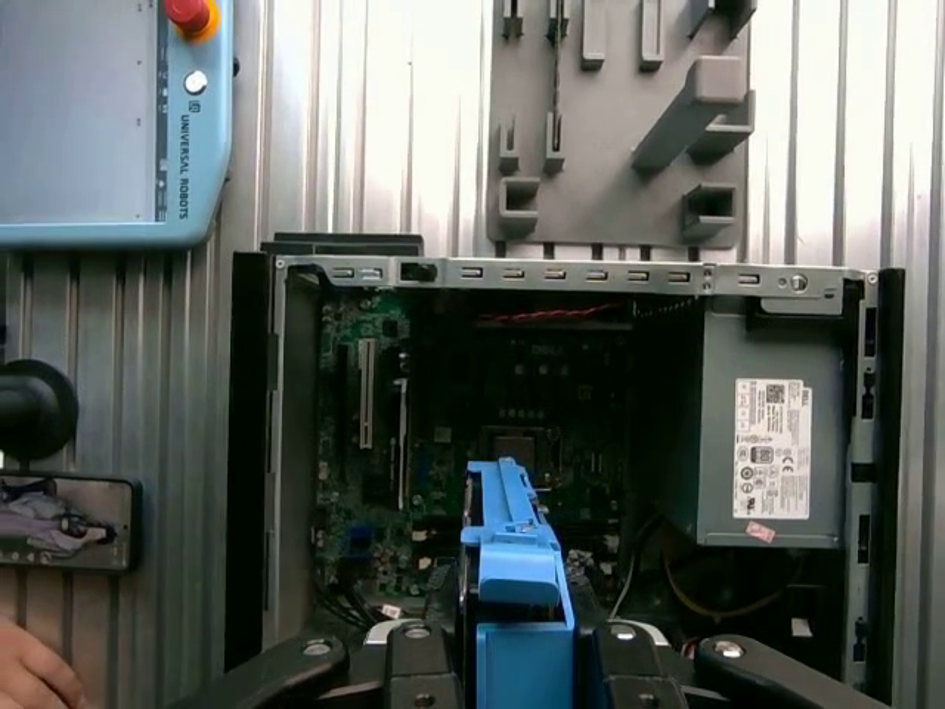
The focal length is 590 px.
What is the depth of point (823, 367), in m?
0.320
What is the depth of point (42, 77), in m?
0.457
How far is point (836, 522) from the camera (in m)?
0.320
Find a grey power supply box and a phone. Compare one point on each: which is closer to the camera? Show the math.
Grey power supply box: pixel (752, 430), depth ≈ 32.2 cm
Phone: pixel (59, 517), depth ≈ 47.3 cm
Comparison: 32.2 < 47.3
Answer: grey power supply box
